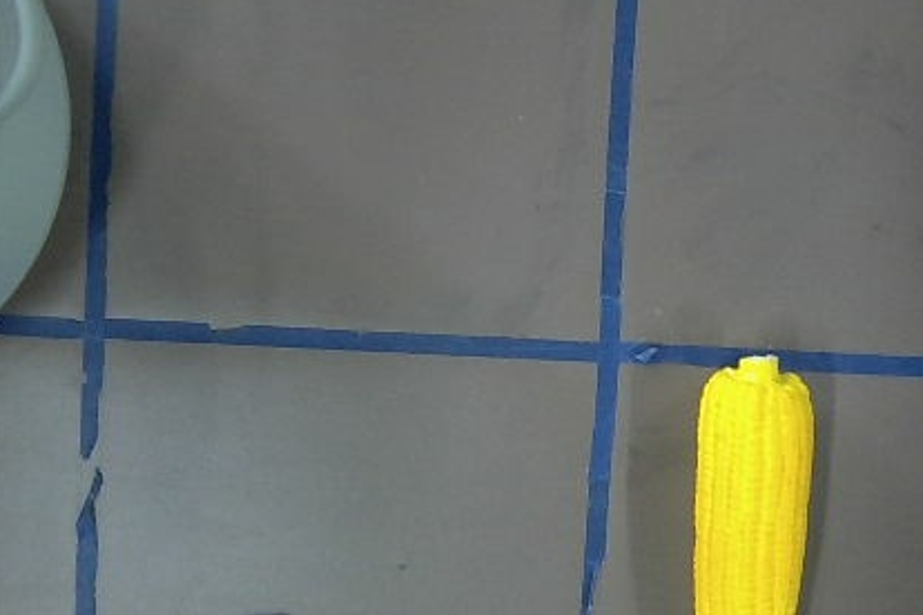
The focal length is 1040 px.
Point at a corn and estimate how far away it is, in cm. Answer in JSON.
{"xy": [756, 413], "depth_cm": 44.8}
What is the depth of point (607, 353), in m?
0.489
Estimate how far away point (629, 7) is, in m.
0.479
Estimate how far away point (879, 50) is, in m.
0.479
